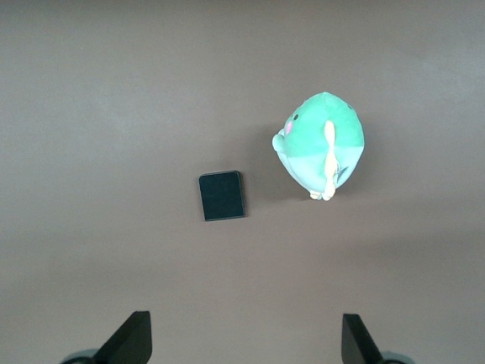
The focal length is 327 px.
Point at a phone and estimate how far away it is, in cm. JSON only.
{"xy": [223, 194], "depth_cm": 58.3}
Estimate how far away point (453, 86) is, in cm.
54.5
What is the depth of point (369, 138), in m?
0.564
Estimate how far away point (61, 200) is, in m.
0.596
